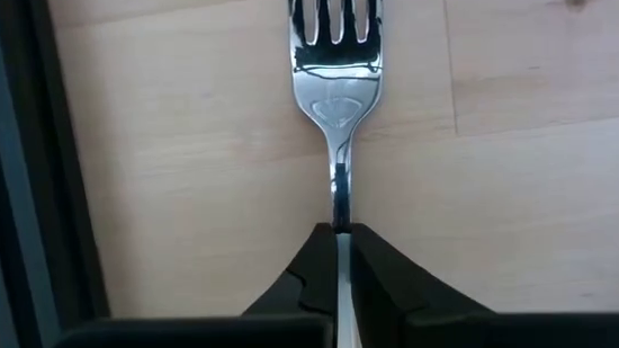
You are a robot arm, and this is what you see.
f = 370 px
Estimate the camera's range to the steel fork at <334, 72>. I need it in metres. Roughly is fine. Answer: 0.09
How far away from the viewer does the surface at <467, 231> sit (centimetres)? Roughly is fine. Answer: 9
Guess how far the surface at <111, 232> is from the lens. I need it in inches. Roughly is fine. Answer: 4
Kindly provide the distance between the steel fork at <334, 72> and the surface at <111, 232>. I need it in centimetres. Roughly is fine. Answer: 8
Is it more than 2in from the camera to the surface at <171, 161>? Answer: yes
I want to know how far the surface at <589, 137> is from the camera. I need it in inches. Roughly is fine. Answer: 4
